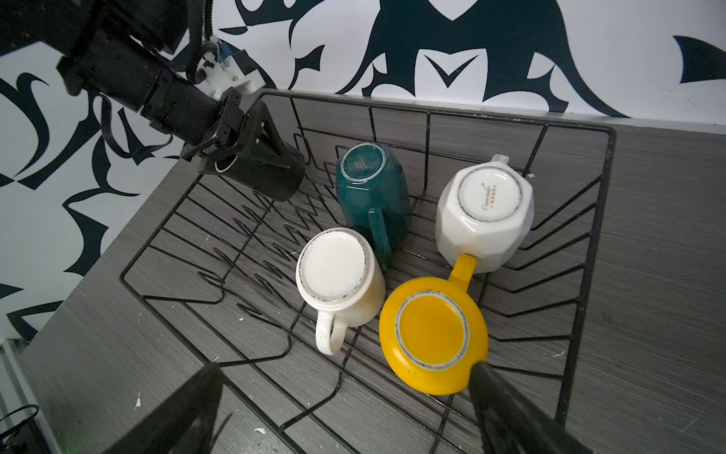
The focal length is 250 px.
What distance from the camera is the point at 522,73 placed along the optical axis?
39.0 cm

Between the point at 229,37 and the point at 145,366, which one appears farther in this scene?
the point at 229,37

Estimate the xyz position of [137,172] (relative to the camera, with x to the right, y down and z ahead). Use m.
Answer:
(-0.508, -0.130, 0.620)

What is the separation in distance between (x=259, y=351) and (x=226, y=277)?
0.441ft

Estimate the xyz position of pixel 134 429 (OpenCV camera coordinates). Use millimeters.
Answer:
(-53, 47, 64)

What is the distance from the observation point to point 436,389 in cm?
17.5

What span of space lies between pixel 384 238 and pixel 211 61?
0.285 meters

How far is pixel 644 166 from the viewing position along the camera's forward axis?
31.5 cm

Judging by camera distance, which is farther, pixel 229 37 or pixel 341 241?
pixel 229 37

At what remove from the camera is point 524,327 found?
27.4 cm

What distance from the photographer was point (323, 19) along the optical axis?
0.474 meters

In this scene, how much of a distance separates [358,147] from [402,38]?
294 millimetres

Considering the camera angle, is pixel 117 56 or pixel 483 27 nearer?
pixel 117 56

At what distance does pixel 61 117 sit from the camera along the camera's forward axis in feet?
1.612

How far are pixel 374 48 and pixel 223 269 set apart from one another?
46.0cm

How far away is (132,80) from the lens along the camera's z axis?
0.773ft

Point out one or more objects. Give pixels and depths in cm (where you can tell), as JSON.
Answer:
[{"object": "black wire dish rack", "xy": [600, 196]}, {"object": "tilted black mug", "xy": [270, 177], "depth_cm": 34.8}]

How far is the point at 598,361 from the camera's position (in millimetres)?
245
